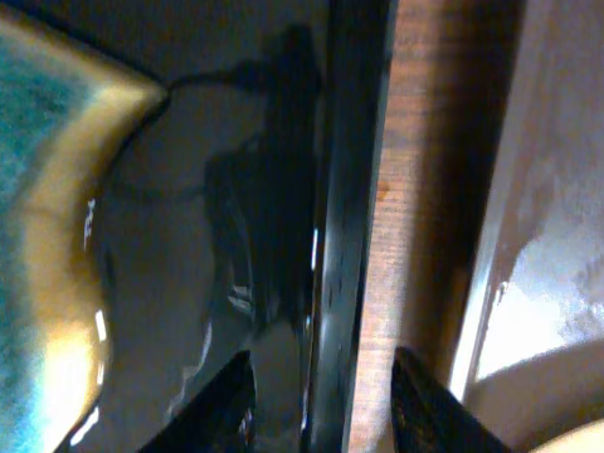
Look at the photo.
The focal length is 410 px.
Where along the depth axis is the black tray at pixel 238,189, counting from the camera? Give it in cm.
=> roughly 10.3 cm
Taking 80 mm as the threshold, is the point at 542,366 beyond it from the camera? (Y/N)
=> Y
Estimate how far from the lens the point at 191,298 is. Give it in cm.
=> roughly 11.4 cm
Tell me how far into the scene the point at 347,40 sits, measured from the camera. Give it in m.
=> roughly 0.091 m
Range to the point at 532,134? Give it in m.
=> roughly 0.100 m
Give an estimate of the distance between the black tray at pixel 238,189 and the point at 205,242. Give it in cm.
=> roughly 1.7 cm
